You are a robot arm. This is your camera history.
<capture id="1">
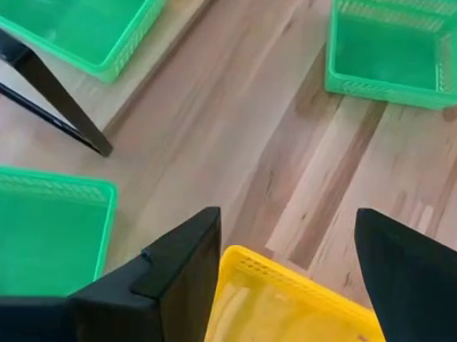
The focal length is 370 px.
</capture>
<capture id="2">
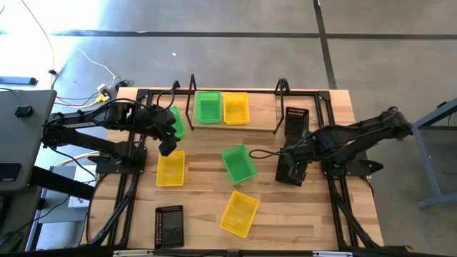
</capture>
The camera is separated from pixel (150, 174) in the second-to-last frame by 33 centimetres.
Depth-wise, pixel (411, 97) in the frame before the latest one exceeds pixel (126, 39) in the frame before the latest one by 8 centimetres.
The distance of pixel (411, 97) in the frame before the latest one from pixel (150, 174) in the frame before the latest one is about 25 centimetres.
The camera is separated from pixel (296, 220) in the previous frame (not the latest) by 34 centimetres.
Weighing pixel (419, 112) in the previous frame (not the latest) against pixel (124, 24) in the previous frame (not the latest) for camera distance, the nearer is pixel (124, 24) in the previous frame (not the latest).
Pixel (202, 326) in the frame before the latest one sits 9 centimetres from the camera.
